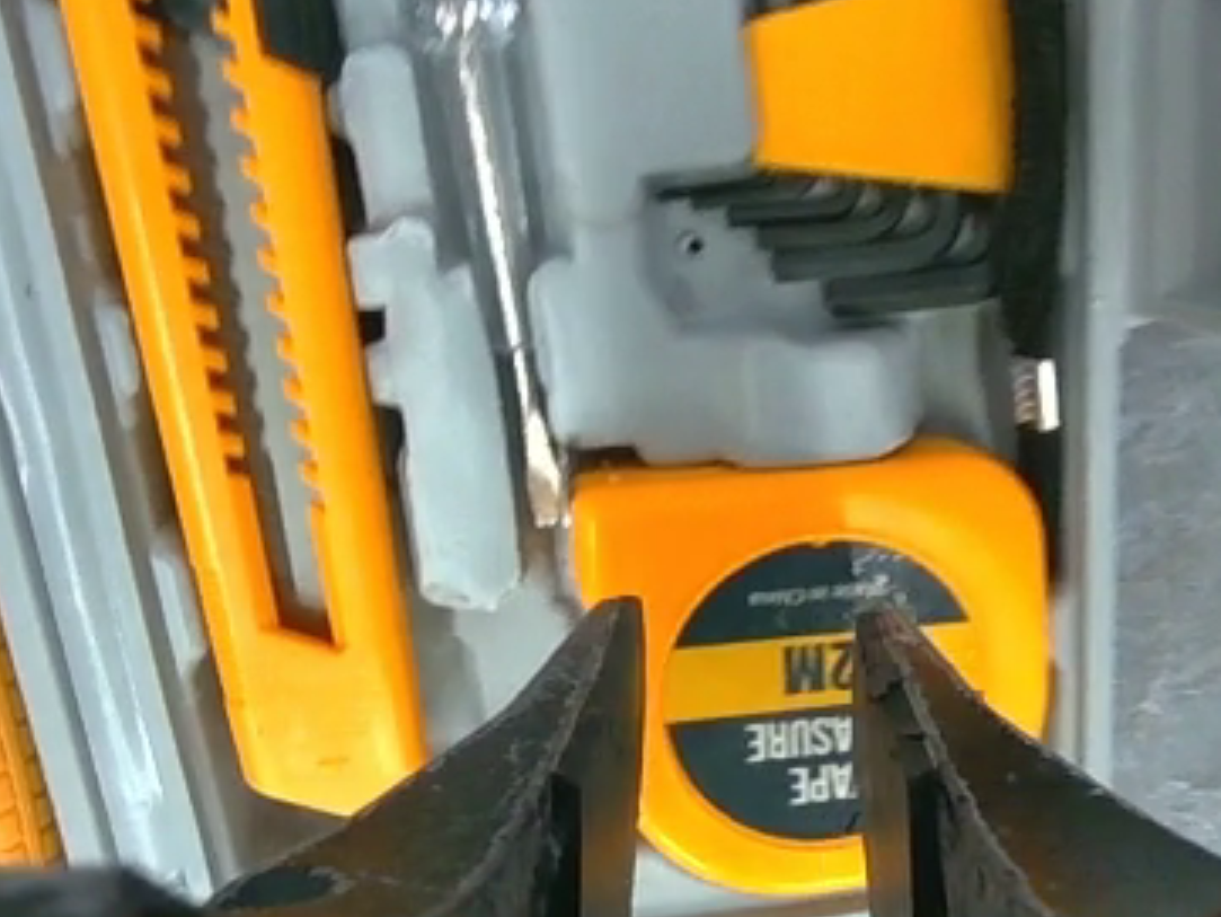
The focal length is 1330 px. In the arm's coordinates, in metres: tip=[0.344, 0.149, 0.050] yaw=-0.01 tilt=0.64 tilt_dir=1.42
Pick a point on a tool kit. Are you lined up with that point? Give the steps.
Tool kit: at (377, 167)
Going straight down, the gripper lands at: (736, 596)
Gap right in the image: about -0.040 m
Gap up in the image: about 0.052 m
Image right, in the arm's axes = (cos(yaw), sin(yaw)) = (cos(-0.01), sin(-0.01)) = (1.000, -0.010)
Image up, in the arm's axes = (-sin(yaw), cos(yaw)) = (0.010, 1.000)
Move = gap right * image right + gap up * image up = -0.040 * (1.000, -0.010) + 0.052 * (0.010, 1.000) = (-0.039, 0.052) m
Goal = tip + move = (0.344, 0.149) + (-0.039, 0.052) = (0.305, 0.201) m
Length of the move = sqrt((-0.039)^2 + 0.052^2) = 0.065 m
Lined up (within 0.02 m)? 0.065 >= 0.02, so no
